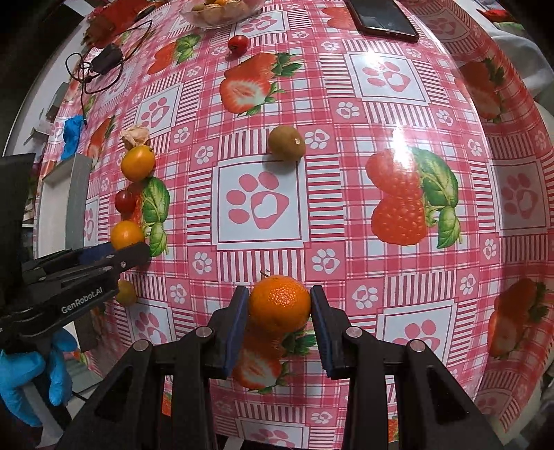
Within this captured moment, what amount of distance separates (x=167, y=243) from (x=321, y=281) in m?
0.136

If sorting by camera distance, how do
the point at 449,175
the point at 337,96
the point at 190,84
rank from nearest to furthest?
the point at 449,175, the point at 337,96, the point at 190,84

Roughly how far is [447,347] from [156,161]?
1.074 ft

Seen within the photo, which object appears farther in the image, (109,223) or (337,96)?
(109,223)

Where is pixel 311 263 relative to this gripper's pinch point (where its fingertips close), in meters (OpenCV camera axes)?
(0.022, -0.017, 0.021)

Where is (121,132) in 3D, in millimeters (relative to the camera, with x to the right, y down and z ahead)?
(-166, -110, 159)

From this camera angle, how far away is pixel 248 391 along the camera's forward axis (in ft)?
0.507

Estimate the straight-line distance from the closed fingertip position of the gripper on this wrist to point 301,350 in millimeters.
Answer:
58

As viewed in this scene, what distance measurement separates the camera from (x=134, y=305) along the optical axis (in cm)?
18.2

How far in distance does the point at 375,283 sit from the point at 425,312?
0.173ft

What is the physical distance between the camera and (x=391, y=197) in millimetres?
140

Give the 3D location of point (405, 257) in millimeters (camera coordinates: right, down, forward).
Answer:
(94, 15, 137)

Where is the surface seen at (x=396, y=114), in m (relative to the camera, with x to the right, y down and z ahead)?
(0.100, -0.104, 0.140)

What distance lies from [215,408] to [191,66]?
38.6 centimetres

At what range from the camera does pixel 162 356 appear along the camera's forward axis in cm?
6.0

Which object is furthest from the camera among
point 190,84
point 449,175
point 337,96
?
point 190,84

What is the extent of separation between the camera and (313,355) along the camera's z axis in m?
0.147

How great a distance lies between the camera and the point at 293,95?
0.156m

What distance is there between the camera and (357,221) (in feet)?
0.477

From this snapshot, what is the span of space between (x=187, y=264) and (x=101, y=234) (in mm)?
144

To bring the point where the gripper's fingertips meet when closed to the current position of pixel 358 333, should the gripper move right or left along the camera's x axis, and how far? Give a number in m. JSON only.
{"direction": "right", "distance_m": 0.028}

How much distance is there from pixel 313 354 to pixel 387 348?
0.098 meters

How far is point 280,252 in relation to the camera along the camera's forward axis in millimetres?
154

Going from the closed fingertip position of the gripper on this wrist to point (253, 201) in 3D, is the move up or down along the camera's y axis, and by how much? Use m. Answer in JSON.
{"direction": "up", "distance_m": 0.063}

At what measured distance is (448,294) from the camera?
0.128 meters

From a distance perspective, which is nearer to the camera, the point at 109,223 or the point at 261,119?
the point at 261,119

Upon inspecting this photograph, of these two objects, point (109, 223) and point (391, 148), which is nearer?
point (391, 148)
